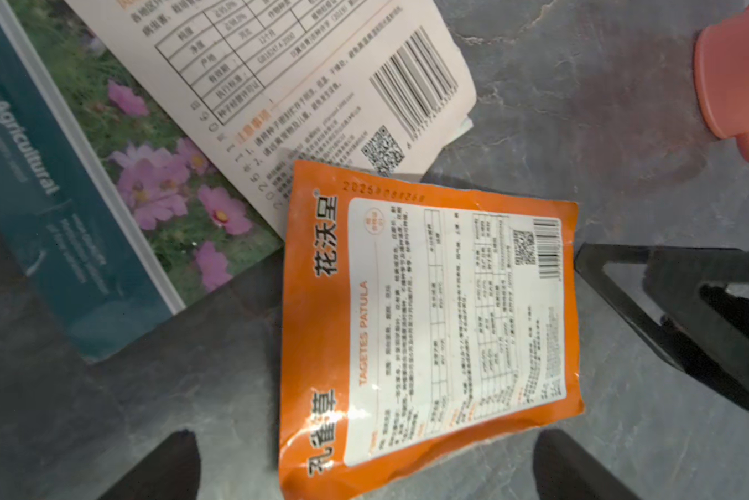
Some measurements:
hand lateral shift for the orange packet at x=430, y=330 = right: 3.0 cm
the orange packet at x=430, y=330 camera distance = 15.8 cm
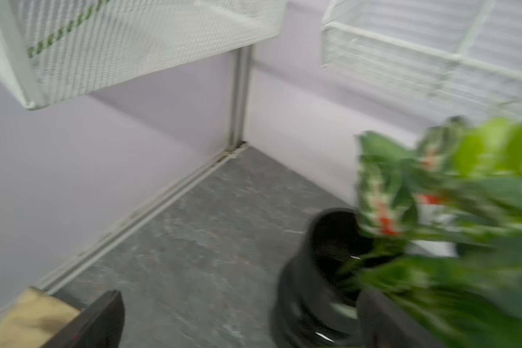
hand lateral shift for the black pot at x=308, y=324 = right: 7.3 cm
the black pot at x=308, y=324 camera distance = 24.4 cm
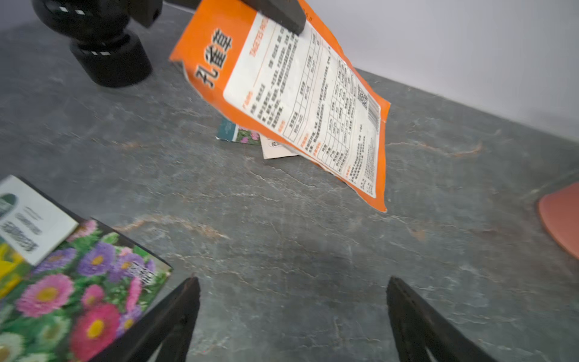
hand lateral shift for the orange-backed packet at x=282, y=82 = left: 0.6 cm
the orange-backed packet at x=282, y=82 camera distance = 11.9 cm
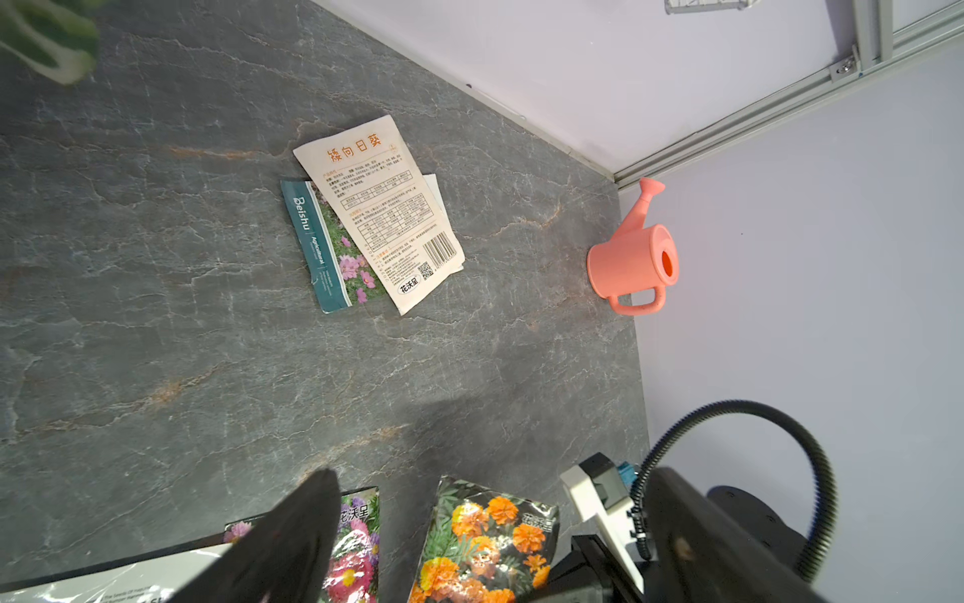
hand lateral shift for the white packet at x=359, y=166 = left: 12.7 cm
the white packet at x=359, y=166 camera distance = 34.1 cm
